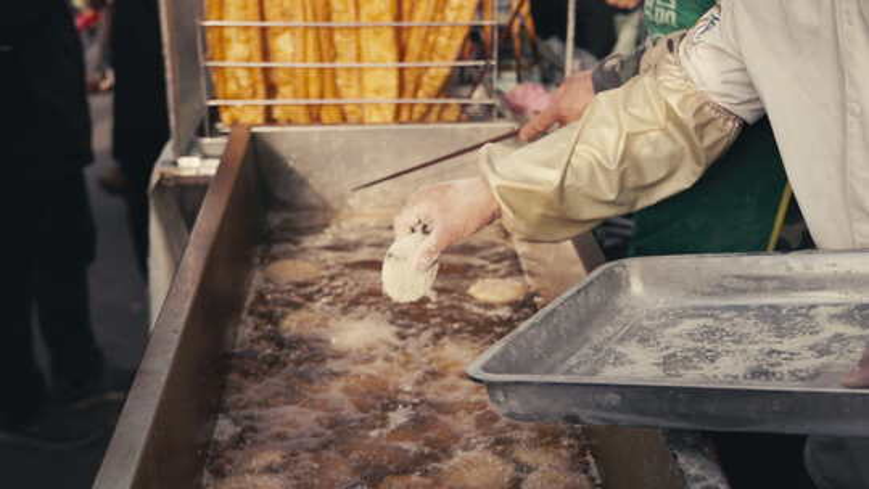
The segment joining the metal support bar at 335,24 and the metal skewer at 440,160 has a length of 0.27 m.
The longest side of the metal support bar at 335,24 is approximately 0.41 m.
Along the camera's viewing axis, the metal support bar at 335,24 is 2.15 m out.
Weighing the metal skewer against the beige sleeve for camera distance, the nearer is the beige sleeve.
